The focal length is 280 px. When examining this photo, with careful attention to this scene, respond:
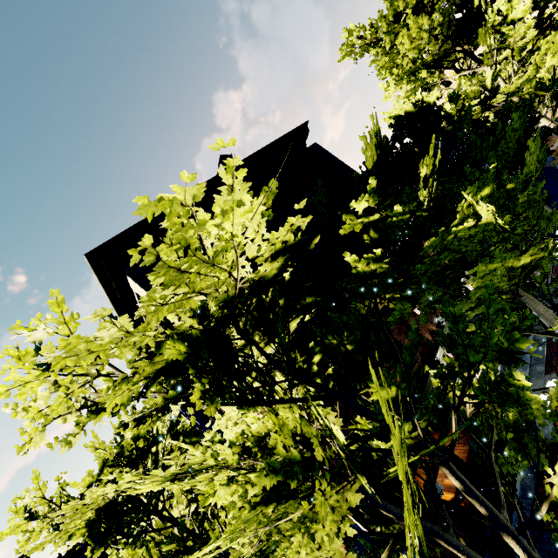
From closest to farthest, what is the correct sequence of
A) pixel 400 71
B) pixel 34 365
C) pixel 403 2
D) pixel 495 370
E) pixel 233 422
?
1. pixel 34 365
2. pixel 495 370
3. pixel 233 422
4. pixel 403 2
5. pixel 400 71

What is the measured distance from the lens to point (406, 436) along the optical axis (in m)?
3.04

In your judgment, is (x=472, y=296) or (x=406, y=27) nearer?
(x=472, y=296)

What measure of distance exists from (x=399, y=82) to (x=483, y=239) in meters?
14.7

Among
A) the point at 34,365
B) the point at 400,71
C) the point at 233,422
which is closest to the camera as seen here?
the point at 34,365

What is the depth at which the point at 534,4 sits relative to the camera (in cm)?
1300

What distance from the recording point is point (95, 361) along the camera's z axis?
4.05m

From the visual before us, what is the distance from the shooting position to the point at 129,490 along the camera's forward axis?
2979 millimetres

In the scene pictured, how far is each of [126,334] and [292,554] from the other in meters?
3.02

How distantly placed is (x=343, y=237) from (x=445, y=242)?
221 inches

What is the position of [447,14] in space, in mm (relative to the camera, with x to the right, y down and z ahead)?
(8792, -13789, 14539)

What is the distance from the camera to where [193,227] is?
216 cm

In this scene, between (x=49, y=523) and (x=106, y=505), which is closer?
(x=106, y=505)

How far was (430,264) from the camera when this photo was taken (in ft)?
23.0

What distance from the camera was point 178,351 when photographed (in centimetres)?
269

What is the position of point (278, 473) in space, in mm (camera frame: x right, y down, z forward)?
(-4, 1921, 2750)

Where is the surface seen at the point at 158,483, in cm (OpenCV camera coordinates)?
(-131, 222, 303)

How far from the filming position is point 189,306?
271 cm

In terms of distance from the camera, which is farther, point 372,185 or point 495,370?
point 372,185

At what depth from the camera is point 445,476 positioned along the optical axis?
10805mm

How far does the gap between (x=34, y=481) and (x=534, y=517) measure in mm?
11506

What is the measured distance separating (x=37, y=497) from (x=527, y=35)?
26.5m

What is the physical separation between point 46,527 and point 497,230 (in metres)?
13.8
